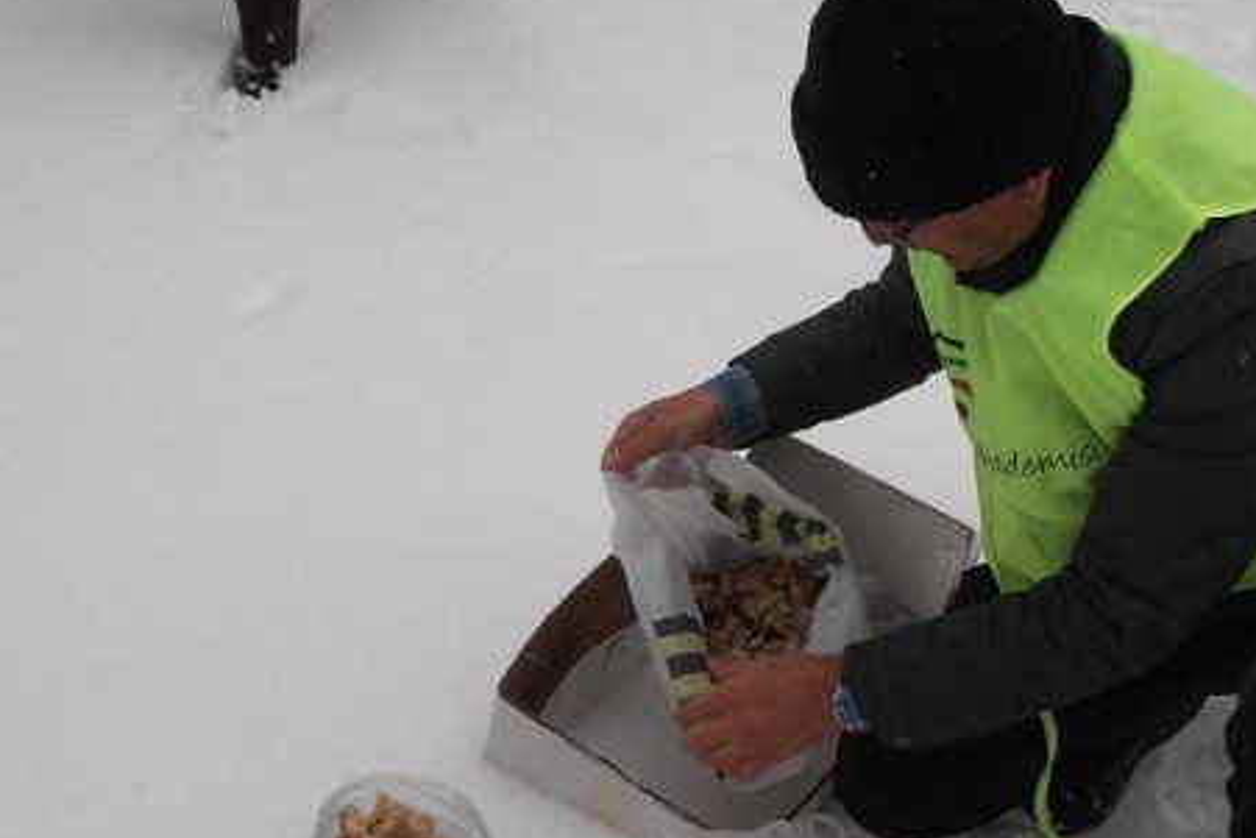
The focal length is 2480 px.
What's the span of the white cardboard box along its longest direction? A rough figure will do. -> 0.5 m
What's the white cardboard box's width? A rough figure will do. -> 0.3 m
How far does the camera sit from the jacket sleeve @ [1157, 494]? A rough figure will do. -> 1.9 m
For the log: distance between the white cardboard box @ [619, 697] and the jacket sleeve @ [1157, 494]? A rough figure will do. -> 0.8 m
